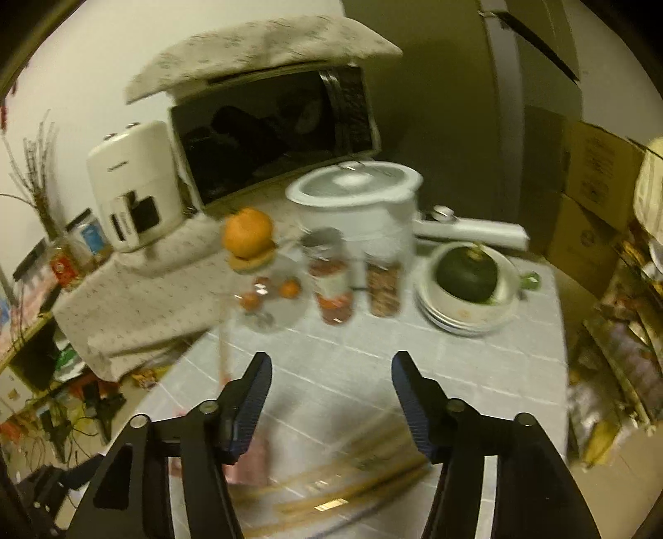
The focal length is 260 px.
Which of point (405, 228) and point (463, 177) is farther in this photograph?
point (463, 177)

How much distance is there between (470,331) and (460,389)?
0.277ft

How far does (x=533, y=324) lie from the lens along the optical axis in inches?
12.85

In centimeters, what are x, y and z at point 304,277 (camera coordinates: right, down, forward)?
(-5.4, -2.6, 47.7)

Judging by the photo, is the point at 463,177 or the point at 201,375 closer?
the point at 201,375

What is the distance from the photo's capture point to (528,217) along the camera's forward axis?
53.1 cm

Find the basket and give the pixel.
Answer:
(249, 464)

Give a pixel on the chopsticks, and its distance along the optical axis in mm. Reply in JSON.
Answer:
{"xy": [378, 489], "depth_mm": 216}

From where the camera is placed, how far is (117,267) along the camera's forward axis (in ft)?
1.514

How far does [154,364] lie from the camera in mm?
560

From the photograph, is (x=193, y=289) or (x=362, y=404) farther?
(x=193, y=289)

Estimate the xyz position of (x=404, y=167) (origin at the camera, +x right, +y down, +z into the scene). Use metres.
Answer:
(0.136, -0.235, 0.432)

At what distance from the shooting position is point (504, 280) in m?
0.325

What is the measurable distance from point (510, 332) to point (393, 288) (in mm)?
209

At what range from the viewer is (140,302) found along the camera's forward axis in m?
0.522

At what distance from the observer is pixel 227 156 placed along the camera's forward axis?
438mm

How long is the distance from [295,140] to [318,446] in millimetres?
562

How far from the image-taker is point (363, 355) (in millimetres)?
361

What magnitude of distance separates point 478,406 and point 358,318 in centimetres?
23.4
